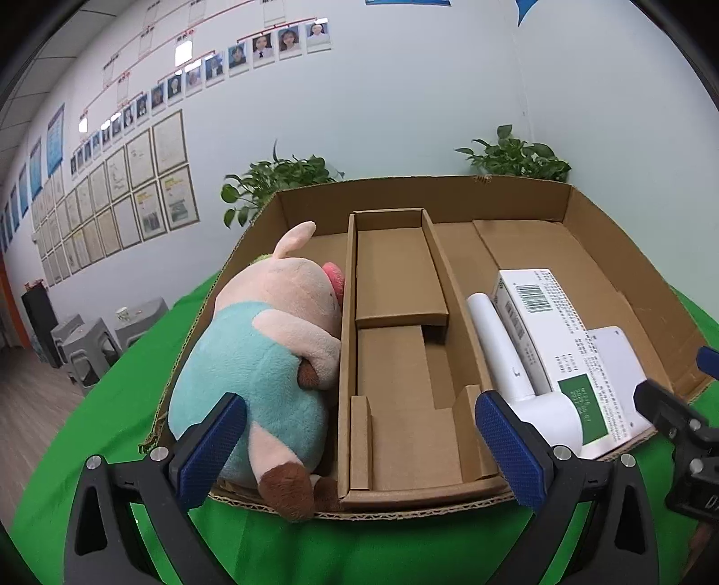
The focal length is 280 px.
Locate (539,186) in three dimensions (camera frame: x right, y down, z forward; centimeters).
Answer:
(25.8, -17.6, 30.3)

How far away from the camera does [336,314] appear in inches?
7.21

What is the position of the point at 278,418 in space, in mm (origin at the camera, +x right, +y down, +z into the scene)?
(-37, 50, 118)

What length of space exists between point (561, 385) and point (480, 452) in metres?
0.086

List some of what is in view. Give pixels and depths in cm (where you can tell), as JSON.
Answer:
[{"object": "green worktop", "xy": [113, 432]}, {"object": "plush pig", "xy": [265, 360], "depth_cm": 12.4}, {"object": "white flat box", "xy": [620, 360]}, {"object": "white carton", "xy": [553, 333], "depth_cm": 17.0}, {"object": "cardboard tray", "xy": [598, 234]}]

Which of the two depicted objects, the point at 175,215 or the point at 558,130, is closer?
the point at 558,130

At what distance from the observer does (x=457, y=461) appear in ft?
0.409

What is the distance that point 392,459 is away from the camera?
0.440 ft

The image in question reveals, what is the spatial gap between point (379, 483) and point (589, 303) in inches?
10.81

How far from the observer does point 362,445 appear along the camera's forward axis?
0.391 ft

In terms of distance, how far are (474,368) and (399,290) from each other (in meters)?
0.093

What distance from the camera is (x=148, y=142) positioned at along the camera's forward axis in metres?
0.930

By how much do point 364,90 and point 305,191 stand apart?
889 millimetres

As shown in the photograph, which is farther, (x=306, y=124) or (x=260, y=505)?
(x=306, y=124)

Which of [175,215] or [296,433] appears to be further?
[175,215]

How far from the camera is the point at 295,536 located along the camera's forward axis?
0.128m

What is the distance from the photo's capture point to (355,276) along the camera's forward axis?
22.1 centimetres

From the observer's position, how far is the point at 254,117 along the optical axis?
91.3 cm
